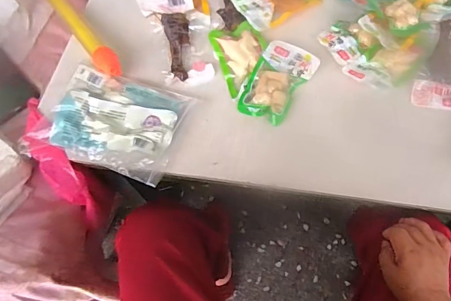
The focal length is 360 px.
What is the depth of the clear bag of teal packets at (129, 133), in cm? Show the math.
Opposite edges: (55, 106), (173, 142)
True size ≈ 16.6 cm
Apparent size = sqrt((173 - 55)^2 + (142 - 106)^2) = 123 px
Depth = focal length * true size / apparent size = 360 * 16.6 / 123 = 48.6 cm
